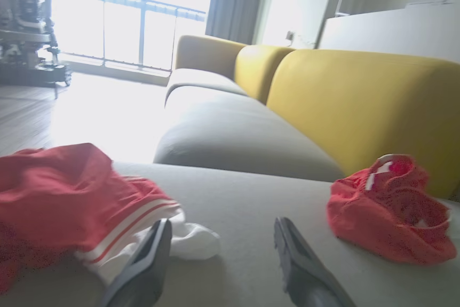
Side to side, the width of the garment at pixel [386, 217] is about one hundred thirty-three millimetres.
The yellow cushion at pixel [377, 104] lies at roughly seven hundred twenty-six millimetres from the camera.
